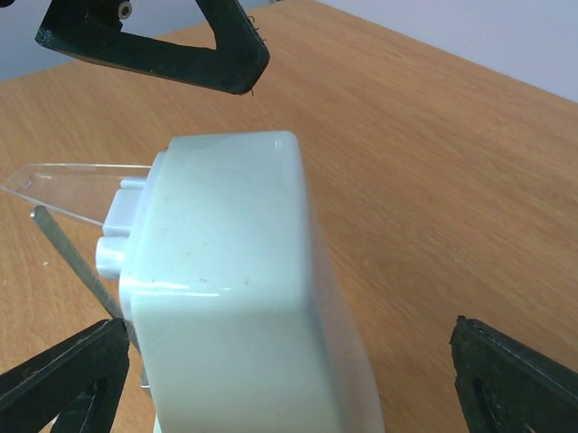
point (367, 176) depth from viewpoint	348 millimetres.
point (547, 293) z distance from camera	260 millimetres.
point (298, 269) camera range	48 millimetres.
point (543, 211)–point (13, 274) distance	451 millimetres.
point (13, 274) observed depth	280 millimetres.
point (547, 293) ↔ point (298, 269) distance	290 millimetres.
